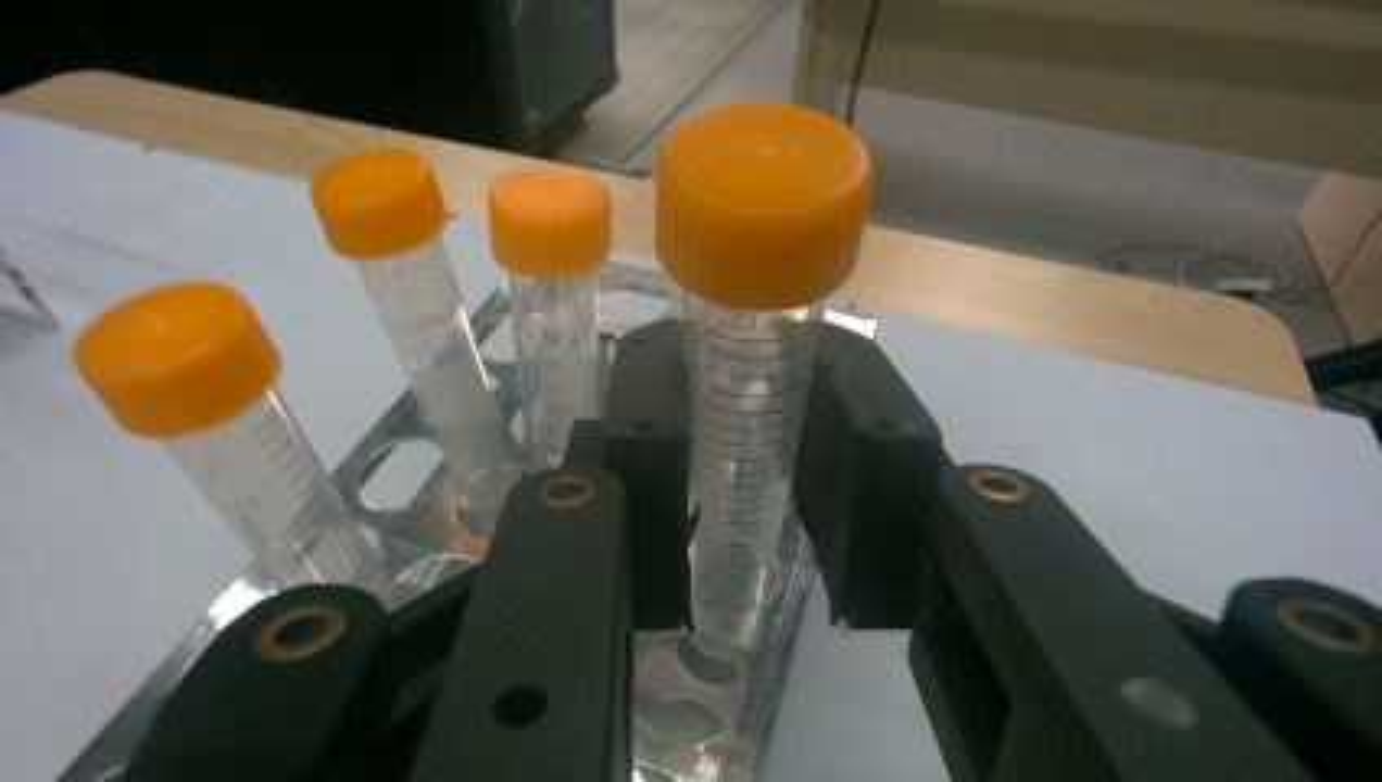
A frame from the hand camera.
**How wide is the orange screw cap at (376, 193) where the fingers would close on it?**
1.9 cm.

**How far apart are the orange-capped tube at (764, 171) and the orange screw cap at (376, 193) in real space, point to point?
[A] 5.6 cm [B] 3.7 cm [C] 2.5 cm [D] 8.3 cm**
D

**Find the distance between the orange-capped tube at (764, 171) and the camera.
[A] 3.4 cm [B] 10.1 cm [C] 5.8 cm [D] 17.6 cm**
C

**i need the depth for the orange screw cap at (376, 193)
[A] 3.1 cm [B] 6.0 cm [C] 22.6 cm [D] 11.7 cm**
D

